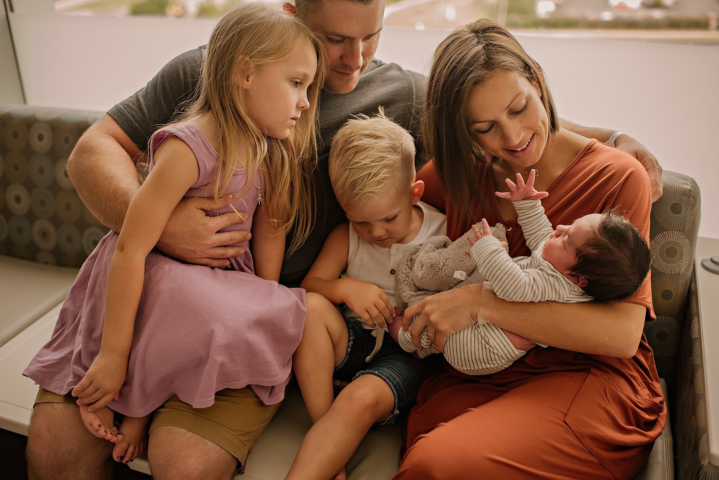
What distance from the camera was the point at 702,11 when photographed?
5.94 feet

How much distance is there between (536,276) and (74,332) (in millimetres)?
1182

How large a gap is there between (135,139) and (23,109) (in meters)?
0.90

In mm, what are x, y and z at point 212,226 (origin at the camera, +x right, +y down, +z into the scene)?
(-374, -35, 1286)

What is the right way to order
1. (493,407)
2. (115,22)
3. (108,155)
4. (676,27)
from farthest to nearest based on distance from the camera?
1. (115,22)
2. (676,27)
3. (108,155)
4. (493,407)

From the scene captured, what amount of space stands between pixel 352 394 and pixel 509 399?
14.9 inches

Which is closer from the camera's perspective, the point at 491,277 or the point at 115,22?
the point at 491,277

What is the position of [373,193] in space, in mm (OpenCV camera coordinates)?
(37, -125, 1375)

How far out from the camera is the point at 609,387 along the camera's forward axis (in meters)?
1.19

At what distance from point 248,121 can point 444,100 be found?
1.63 feet

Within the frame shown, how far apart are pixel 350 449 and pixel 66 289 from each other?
1.39 m

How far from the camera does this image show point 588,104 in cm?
202

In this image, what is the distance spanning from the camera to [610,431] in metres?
1.13

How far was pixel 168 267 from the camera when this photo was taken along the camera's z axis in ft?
4.05

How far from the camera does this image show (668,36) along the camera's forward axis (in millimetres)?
1871

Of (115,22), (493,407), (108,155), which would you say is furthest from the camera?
(115,22)

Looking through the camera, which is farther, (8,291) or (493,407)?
(8,291)

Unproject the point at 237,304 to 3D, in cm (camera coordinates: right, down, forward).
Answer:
(-29, 16, 122)

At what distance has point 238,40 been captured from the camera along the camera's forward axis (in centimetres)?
121

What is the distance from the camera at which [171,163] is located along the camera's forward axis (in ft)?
3.80

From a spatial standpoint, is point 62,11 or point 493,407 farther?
point 62,11

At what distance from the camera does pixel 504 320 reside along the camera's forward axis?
3.92 feet

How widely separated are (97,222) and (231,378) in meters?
1.18
